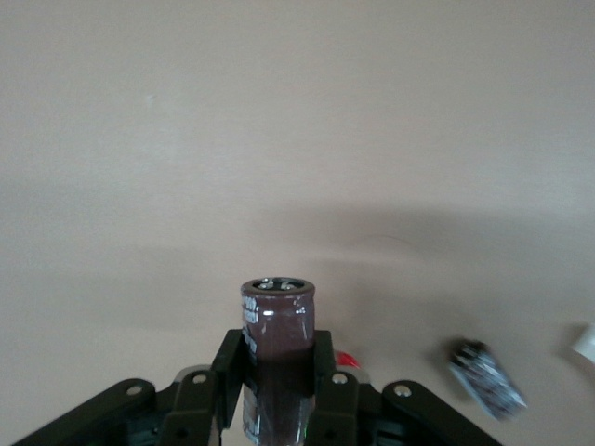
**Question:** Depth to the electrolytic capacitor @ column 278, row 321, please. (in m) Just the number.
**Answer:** 0.138

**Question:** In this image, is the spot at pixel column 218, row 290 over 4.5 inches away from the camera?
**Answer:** Yes.

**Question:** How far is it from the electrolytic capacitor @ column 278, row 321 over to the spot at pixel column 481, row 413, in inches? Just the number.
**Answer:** 9.1

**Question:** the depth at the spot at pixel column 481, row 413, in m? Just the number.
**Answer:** 0.277

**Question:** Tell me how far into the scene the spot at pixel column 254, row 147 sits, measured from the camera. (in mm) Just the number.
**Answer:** 266

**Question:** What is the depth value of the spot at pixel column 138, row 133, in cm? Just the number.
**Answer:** 26.8

